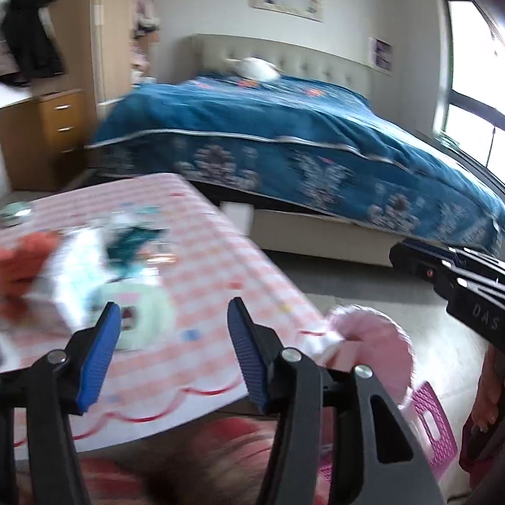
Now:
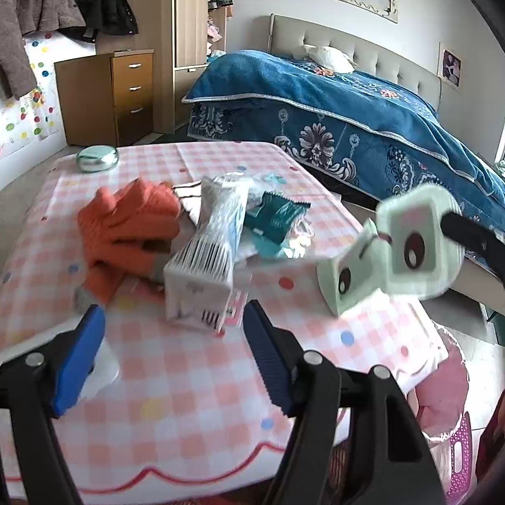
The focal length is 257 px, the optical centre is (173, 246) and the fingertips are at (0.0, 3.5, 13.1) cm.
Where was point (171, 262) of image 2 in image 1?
[29, 293]
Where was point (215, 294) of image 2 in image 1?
[56, 310]
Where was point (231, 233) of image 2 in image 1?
[72, 267]
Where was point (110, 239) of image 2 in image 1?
[13, 279]
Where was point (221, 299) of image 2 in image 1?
[60, 312]
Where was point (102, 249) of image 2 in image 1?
[9, 287]
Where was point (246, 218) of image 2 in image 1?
[109, 251]
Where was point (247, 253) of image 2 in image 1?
[111, 276]
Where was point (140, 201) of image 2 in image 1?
[26, 251]
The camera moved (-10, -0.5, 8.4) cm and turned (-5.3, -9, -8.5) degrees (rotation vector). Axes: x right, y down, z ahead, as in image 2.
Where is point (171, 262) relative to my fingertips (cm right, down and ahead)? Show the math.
In image 1: (29, 293)
Lens distortion: too large to triangulate
Depth by eye ≈ 14.4 cm
Right of the camera = (x − centre x) × depth ÷ focal length = (171 − 173) × 14.4 ÷ 257 = -0.1 cm
Down from the camera = (y − centre y) × depth ÷ focal length = (262 − 246) × 14.4 ÷ 257 = 0.9 cm
From the fingertips = (right, down, depth) − fingertips = (-0.1, 0.9, 14.4) − (0.0, 3.5, 13.1) = (-0.1, -2.6, 1.3) cm
If I closed now, would that point be between the fingertips? no
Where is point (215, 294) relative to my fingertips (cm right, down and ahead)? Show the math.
In image 1: (56, 310)
Lens distortion: too large to triangulate
Depth by eye ≈ 13.9 cm
Right of the camera = (x − centre x) × depth ÷ focal length = (215 − 173) × 13.9 ÷ 257 = 2.3 cm
Down from the camera = (y − centre y) × depth ÷ focal length = (294 − 246) × 13.9 ÷ 257 = 2.6 cm
From the fingertips = (right, down, depth) − fingertips = (2.3, 2.6, 13.9) − (0.0, 3.5, 13.1) = (2.3, -0.9, 0.8) cm
If I closed now, would that point be between the fingertips? maybe
